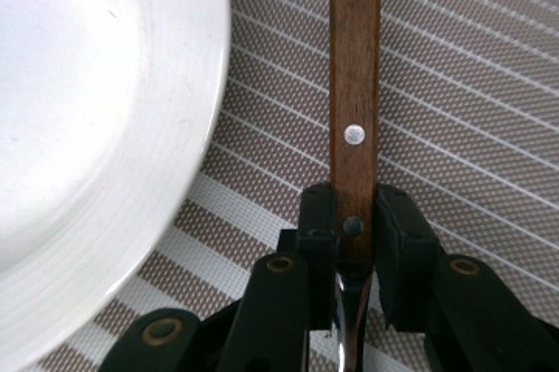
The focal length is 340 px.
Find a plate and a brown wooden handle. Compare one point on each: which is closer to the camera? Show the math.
Plate: at (111, 67), depth ≈ 13.2 cm
Brown wooden handle: at (357, 62), depth ≈ 8.4 cm
Compare the depths: 8.4 < 13.2
Answer: brown wooden handle
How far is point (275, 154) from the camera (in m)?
0.131
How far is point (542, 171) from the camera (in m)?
0.123
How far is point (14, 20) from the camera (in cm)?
14.0
